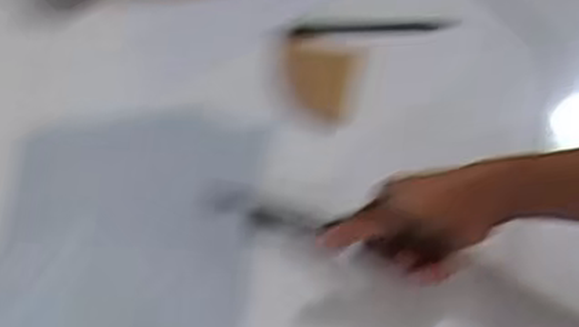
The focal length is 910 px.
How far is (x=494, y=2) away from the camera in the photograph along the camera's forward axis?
853 mm

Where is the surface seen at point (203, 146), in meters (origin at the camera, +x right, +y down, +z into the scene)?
(-0.081, -0.016, 0.850)

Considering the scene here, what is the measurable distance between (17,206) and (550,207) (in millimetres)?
449

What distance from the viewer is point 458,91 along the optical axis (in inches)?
34.61

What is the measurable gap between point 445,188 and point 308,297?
0.155m

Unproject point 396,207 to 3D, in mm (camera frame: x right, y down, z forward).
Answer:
(81, 33, 686)

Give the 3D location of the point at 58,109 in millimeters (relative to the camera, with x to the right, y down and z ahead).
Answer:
(-211, -49, 830)

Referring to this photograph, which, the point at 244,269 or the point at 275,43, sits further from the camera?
the point at 275,43

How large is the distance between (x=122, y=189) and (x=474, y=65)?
1.159 feet

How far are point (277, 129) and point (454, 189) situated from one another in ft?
0.791

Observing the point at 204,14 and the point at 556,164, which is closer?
the point at 556,164

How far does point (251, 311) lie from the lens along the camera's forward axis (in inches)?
29.43

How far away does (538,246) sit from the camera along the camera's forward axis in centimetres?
72.6

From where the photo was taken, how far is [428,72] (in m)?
0.873

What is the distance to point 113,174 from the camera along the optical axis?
2.703 feet

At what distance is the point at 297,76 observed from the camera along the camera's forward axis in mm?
872

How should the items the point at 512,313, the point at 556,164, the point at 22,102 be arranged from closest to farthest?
the point at 556,164
the point at 512,313
the point at 22,102

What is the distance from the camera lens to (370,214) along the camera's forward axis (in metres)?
0.692

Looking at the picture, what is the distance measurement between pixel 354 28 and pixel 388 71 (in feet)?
0.173

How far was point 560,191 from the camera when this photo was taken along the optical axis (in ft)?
2.123

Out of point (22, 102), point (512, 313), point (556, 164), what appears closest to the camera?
point (556, 164)

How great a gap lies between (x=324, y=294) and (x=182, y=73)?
0.850ft

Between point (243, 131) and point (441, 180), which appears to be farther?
point (243, 131)
